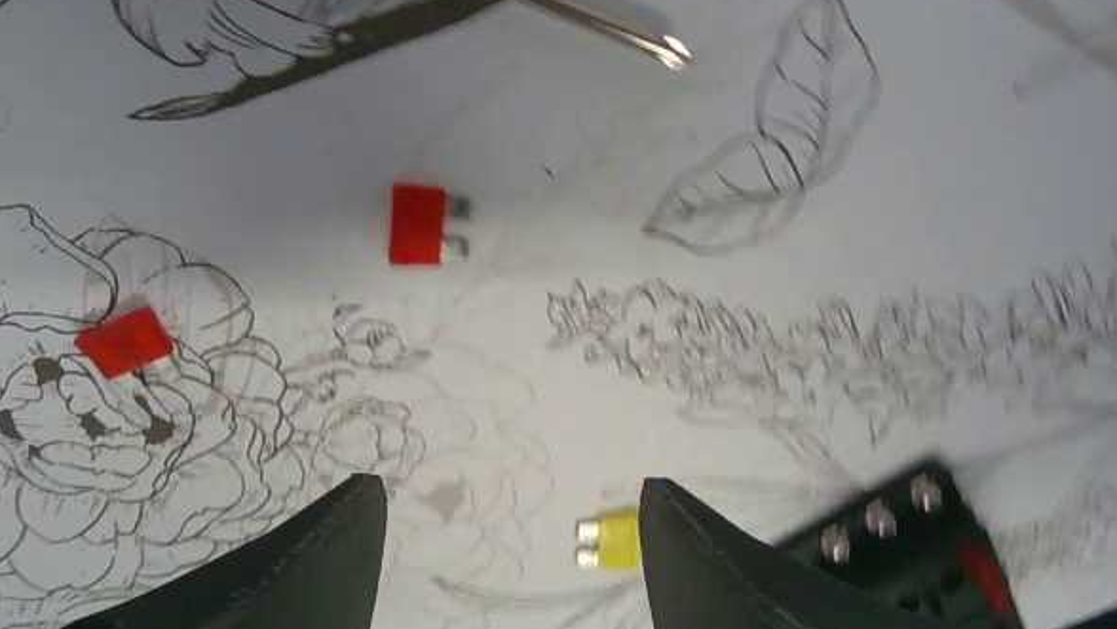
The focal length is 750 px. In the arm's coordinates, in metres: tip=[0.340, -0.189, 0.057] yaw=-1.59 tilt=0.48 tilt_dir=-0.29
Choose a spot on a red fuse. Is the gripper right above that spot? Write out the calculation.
Red fuse: pixel (128, 343)
Going straight down, the gripper lands at: (465, 391)
Gap right in the picture ≈ -0.079 m
Gap up in the picture ≈ 0.018 m
Picture right, in the arm's axes = (cos(yaw), sin(yaw)) = (cos(-1.59), sin(-1.59)) = (-0.019, -1.000)
Picture up, in the arm's axes = (-sin(yaw), cos(yaw)) = (1.000, -0.019)
Move = gap right * picture right + gap up * picture up = -0.079 * (-0.019, -1.000) + 0.018 * (1.000, -0.019) = (0.020, 0.079) m
Goal = tip + move = (0.340, -0.189) + (0.020, 0.079) = (0.360, -0.110) m
Length of the move = sqrt(0.020^2 + 0.079^2) = 0.081 m
Lined up (within 0.02 m)? 0.081 >= 0.02, so no
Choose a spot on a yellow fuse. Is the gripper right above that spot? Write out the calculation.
Yellow fuse: pixel (610, 542)
Going straight down, the gripper lands at: (465, 391)
Gap right in the picture ≈ 0.042 m
Gap up in the picture ≈ -0.051 m
Picture right, in the arm's axes = (cos(yaw), sin(yaw)) = (cos(-1.59), sin(-1.59)) = (-0.019, -1.000)
Picture up, in the arm's axes = (-sin(yaw), cos(yaw)) = (1.000, -0.019)
Move = gap right * picture right + gap up * picture up = 0.042 * (-0.019, -1.000) + (-0.051) * (1.000, -0.019) = (-0.052, -0.041) m
Goal = tip + move = (0.340, -0.189) + (-0.052, -0.041) = (0.288, -0.230) m
Length of the move = sqrt((-0.052)^2 + (-0.041)^2) = 0.066 m
Lined up (within 0.02 m)? 0.066 >= 0.02, so no
